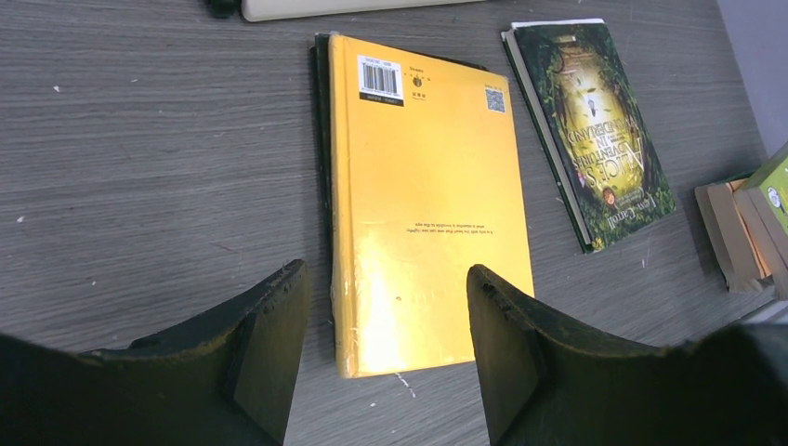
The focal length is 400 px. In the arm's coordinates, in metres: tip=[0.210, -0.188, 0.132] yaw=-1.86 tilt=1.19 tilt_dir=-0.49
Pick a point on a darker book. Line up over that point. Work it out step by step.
Darker book: pixel (321, 139)
Going straight down, the gripper lands at: (305, 298)
Offset right in the picture: about 0.003 m
Offset up in the picture: about 0.106 m
Picture right, in the arm's axes = (cos(yaw), sin(yaw)) = (cos(-1.86), sin(-1.86)) = (-0.285, -0.958)
Picture up, in the arm's axes = (-sin(yaw), cos(yaw)) = (0.958, -0.285)
Move = offset right * picture right + offset up * picture up = 0.003 * (-0.285, -0.958) + 0.106 * (0.958, -0.285) = (0.101, -0.033) m
Goal = tip + move = (0.210, -0.188) + (0.101, -0.033) = (0.311, -0.221) m
Distance to move = sqrt(0.101^2 + (-0.033)^2) = 0.106 m
Already lined up (within 0.02 m)? 0.106 >= 0.02, so no
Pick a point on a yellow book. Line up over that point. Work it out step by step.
Yellow book: pixel (418, 167)
Going straight down, the gripper lands at: (305, 298)
Offset right in the picture: about 0.061 m
Offset up in the picture: about 0.085 m
Picture right, in the arm's axes = (cos(yaw), sin(yaw)) = (cos(-1.86), sin(-1.86)) = (-0.285, -0.958)
Picture up, in the arm's axes = (-sin(yaw), cos(yaw)) = (0.958, -0.285)
Move = offset right * picture right + offset up * picture up = 0.061 * (-0.285, -0.958) + 0.085 * (0.958, -0.285) = (0.064, -0.083) m
Goal = tip + move = (0.210, -0.188) + (0.064, -0.083) = (0.274, -0.271) m
Distance to move = sqrt(0.064^2 + (-0.083)^2) = 0.105 m
Already lined up (within 0.02 m)? 0.105 >= 0.02, so no
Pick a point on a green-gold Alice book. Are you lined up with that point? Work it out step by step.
Green-gold Alice book: pixel (595, 121)
Going straight down, the gripper lands at: (305, 298)
Offset right in the picture: about 0.268 m
Offset up in the picture: about 0.180 m
Picture right, in the arm's axes = (cos(yaw), sin(yaw)) = (cos(-1.86), sin(-1.86)) = (-0.285, -0.958)
Picture up, in the arm's axes = (-sin(yaw), cos(yaw)) = (0.958, -0.285)
Move = offset right * picture right + offset up * picture up = 0.268 * (-0.285, -0.958) + 0.180 * (0.958, -0.285) = (0.096, -0.308) m
Goal = tip + move = (0.210, -0.188) + (0.096, -0.308) = (0.306, -0.496) m
Distance to move = sqrt(0.096^2 + (-0.308)^2) = 0.323 m
Lined up (within 0.02 m)? 0.323 >= 0.02, so no
